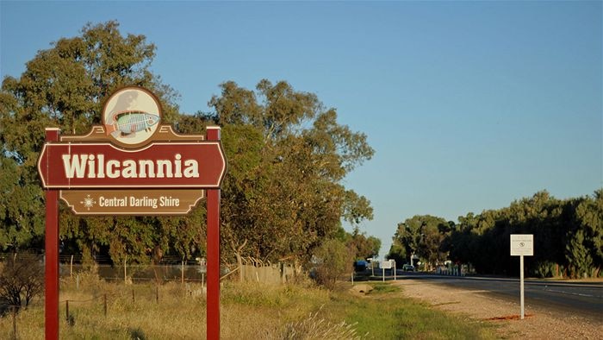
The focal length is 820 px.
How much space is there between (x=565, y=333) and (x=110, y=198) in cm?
1446

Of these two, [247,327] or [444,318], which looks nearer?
[247,327]

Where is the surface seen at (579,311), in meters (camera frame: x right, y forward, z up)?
(10.16, 29.92, -5.18)

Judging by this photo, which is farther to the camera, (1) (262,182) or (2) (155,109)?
(1) (262,182)

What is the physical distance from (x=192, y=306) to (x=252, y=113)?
126ft

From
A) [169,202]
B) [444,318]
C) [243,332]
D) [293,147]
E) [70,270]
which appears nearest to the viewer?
[169,202]

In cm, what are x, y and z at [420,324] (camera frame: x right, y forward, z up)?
(389, 2664, -504)

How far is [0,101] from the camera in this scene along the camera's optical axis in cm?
4516

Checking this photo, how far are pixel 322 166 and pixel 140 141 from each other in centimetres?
5336

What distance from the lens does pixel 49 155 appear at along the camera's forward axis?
13.4 m

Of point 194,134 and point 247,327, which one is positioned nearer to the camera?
point 194,134

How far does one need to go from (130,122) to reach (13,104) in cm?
3457

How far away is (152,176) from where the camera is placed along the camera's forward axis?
13.1 metres

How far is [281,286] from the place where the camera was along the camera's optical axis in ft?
130

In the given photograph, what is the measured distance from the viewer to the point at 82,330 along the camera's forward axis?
1916 cm

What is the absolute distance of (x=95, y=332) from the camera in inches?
734

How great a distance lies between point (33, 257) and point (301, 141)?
28.2 m

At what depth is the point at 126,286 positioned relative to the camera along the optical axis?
129 ft

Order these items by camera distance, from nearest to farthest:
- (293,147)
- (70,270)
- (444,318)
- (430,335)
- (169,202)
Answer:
(169,202), (430,335), (444,318), (70,270), (293,147)

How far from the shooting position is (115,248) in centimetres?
4559

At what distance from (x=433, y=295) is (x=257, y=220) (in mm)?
12475

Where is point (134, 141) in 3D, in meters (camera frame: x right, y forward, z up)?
(-2.70, 13.26, 0.45)

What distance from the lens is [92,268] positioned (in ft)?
143
